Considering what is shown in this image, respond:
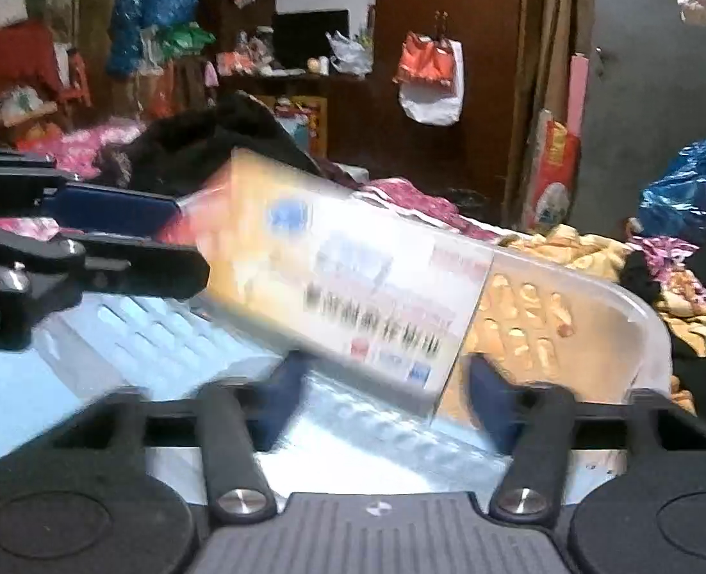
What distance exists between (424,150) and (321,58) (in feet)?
2.917

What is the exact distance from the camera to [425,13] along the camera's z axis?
6.940 ft

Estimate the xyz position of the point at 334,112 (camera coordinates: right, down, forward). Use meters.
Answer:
(-0.114, -1.003, 2.632)

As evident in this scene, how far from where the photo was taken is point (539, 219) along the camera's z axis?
2396 millimetres

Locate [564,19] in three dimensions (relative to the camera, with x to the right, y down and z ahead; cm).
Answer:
(111.2, -140.8, 206.3)

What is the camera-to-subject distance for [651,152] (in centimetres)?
208.6

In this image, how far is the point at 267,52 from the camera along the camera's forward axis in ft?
9.463

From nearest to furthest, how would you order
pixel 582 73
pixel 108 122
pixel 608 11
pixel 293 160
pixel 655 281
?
pixel 655 281 → pixel 293 160 → pixel 608 11 → pixel 582 73 → pixel 108 122

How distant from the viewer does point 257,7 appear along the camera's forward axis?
2902mm

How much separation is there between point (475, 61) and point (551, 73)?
0.457 meters

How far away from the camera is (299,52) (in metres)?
2.765

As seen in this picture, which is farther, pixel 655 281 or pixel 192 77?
pixel 192 77

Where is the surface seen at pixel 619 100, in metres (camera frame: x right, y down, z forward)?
(1.380, -0.954, 2.063)

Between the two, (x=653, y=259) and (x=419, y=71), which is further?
(x=419, y=71)

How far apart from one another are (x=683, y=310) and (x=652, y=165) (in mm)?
1714

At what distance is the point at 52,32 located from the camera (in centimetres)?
264.6

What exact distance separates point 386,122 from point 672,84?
157.8cm

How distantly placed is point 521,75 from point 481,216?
75.2 cm

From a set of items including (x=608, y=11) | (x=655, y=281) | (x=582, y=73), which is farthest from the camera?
(x=582, y=73)

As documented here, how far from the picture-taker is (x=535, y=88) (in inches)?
87.86

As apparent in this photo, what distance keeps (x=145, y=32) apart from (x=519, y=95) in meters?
2.386

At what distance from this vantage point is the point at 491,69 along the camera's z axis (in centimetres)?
208.1

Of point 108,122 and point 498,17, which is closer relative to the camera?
point 498,17
